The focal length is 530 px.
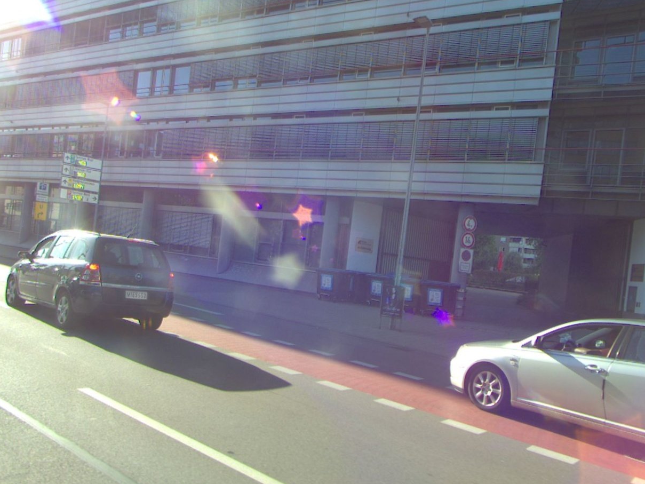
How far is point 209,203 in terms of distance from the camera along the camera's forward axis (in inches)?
1108

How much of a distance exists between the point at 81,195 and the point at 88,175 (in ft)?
3.38

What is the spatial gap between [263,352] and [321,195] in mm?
14149

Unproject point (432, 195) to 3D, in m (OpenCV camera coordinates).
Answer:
(4.27, -1.73, 20.21)

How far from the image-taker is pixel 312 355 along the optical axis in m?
9.78

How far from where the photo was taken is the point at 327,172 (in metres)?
22.7

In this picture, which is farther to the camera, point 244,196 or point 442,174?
point 244,196

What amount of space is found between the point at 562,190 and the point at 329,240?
9.60m

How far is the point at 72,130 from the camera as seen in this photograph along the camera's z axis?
1296 inches

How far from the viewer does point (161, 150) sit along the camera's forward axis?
28.5 metres

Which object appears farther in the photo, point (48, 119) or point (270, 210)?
point (48, 119)

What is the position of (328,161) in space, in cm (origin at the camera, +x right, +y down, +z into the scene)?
(30, -326, 2270)

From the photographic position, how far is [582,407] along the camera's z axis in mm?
5813

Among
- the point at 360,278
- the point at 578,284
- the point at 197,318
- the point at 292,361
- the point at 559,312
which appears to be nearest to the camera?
the point at 292,361

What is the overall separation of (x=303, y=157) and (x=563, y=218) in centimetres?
1120

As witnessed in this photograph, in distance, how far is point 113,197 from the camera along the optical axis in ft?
107

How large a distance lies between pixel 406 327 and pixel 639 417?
10.9 meters

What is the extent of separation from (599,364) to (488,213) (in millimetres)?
16723

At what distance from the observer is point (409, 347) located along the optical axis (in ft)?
41.3

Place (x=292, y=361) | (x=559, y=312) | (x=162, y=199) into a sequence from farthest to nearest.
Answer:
1. (x=162, y=199)
2. (x=559, y=312)
3. (x=292, y=361)

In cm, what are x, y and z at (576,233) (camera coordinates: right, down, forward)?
(1185, -38, 2399)

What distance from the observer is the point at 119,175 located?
3017 cm
